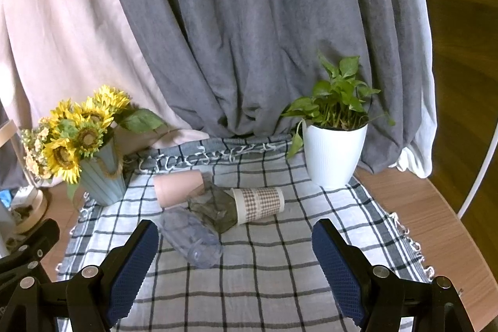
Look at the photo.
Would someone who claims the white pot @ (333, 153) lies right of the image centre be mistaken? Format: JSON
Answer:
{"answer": "no"}
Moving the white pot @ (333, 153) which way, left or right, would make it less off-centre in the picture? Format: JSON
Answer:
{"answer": "left"}
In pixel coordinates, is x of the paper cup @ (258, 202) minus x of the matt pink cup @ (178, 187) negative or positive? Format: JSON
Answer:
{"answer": "positive"}
